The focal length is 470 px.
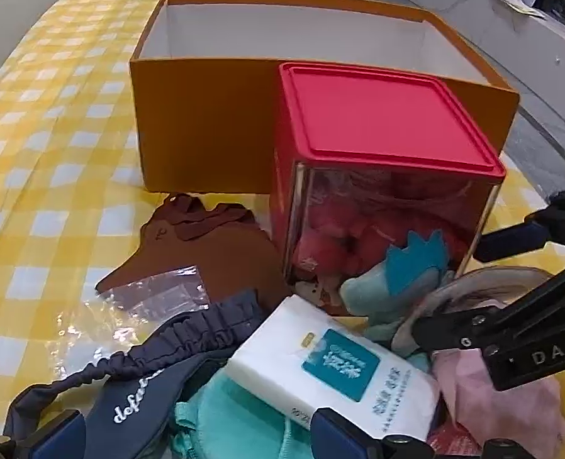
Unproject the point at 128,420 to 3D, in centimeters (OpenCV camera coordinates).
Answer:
(-7.0, 8.8, 19.6)

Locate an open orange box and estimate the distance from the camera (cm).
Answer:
[195, 130], 32.8 cm

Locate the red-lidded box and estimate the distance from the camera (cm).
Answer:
(387, 168), 21.7 cm

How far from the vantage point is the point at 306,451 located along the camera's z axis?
0.19 meters

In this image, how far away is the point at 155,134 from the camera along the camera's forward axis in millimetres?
328

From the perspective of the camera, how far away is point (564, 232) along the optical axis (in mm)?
234

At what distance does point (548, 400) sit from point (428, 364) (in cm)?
7.2

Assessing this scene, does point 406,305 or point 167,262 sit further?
point 167,262

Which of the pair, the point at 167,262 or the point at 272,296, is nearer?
the point at 272,296

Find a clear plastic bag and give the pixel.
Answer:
[145,300]

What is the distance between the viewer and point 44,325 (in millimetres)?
260

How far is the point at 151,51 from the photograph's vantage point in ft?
1.19

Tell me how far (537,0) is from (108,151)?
2.24 m

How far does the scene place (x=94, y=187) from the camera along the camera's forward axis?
363mm

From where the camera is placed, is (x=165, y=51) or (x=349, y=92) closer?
(x=349, y=92)

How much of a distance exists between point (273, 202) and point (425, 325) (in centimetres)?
14.6

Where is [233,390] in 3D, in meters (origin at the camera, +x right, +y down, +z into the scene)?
(-0.023, 0.077, 0.214)

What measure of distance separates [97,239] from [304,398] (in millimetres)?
203

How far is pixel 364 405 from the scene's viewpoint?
0.645 feet

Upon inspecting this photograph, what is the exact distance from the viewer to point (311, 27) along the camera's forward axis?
47.8 centimetres
